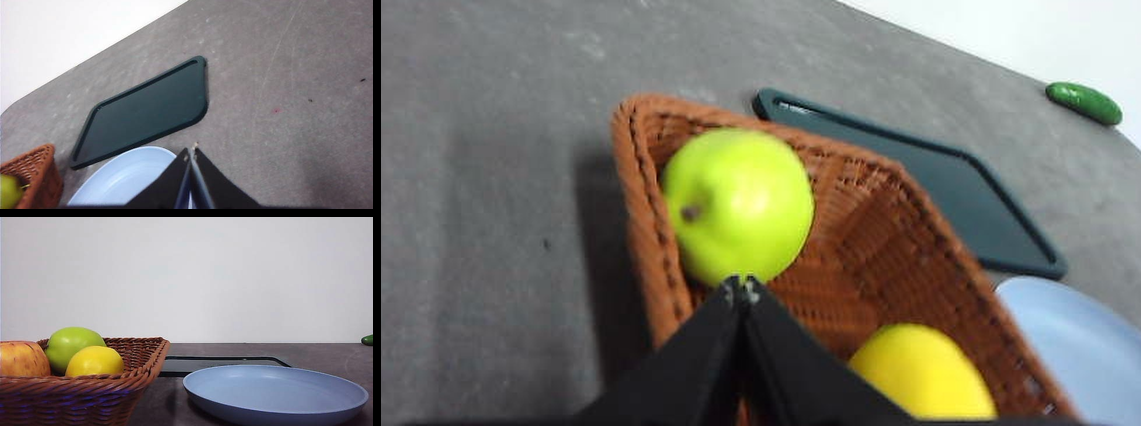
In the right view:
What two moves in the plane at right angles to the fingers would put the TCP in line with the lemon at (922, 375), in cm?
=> You'd go 7.1cm to the right and 9.3cm down.
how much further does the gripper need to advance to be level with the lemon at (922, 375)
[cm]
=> 9.3cm or so.
